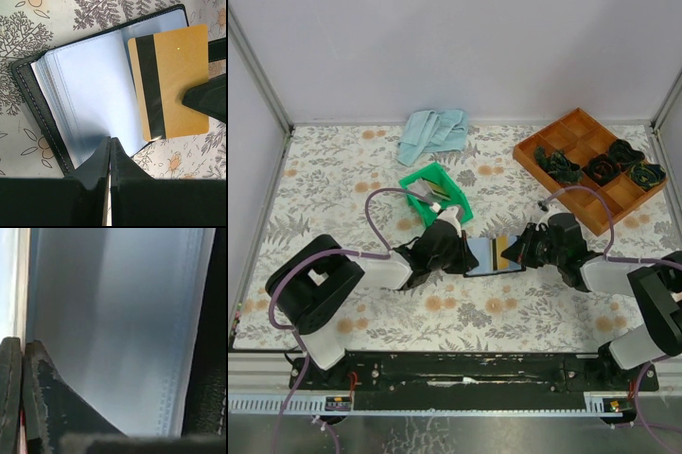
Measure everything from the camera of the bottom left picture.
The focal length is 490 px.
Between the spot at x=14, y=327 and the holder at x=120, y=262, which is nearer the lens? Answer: The holder at x=120, y=262.
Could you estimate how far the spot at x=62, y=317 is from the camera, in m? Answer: 0.17 m.
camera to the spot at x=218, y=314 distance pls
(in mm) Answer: 142 mm.
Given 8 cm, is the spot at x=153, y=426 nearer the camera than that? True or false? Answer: False.
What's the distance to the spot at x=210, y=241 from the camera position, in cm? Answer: 14 cm.
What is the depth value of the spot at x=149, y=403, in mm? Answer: 158 mm.
